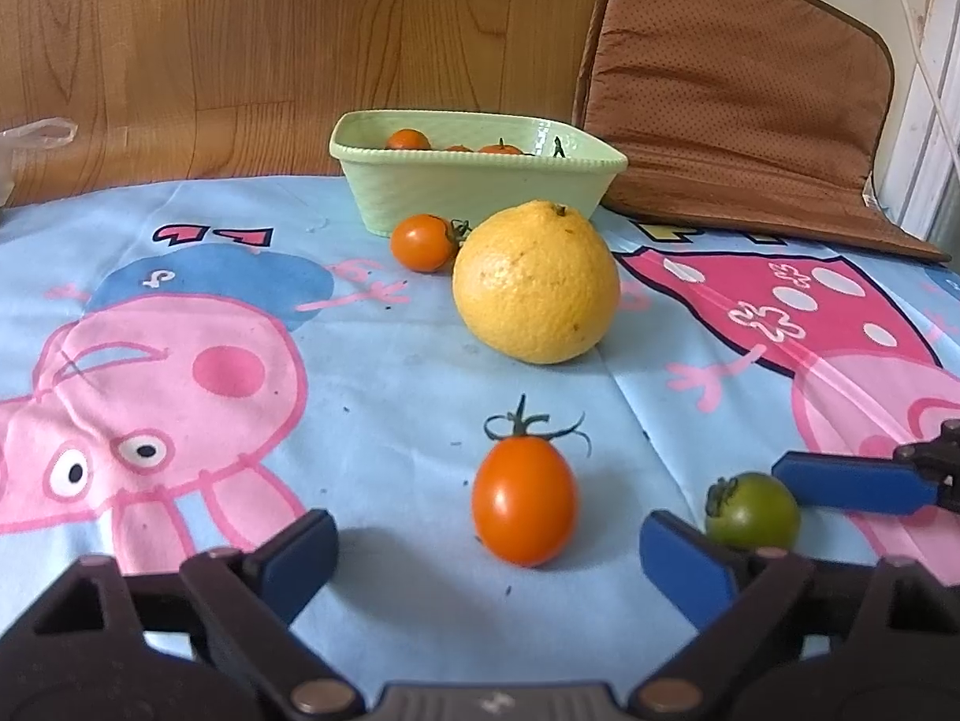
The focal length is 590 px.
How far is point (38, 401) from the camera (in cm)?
17.7
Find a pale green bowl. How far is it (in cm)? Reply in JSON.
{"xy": [392, 184], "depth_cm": 29.1}
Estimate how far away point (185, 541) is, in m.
0.144
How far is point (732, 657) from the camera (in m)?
0.064
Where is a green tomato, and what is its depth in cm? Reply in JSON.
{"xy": [750, 512], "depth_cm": 15.0}
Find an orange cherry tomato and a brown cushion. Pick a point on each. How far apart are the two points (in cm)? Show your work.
Orange cherry tomato: at (522, 487), depth ≈ 14.5 cm
Brown cushion: at (742, 95), depth ≈ 46.8 cm
Gap across the image ≈ 37.0 cm
Depth gap = 46.8 - 14.5 = 32.3 cm
Distance = sqrt(gap across the image^2 + depth gap^2) = sqrt(37.0^2 + 32.3^2) = 49.1 cm
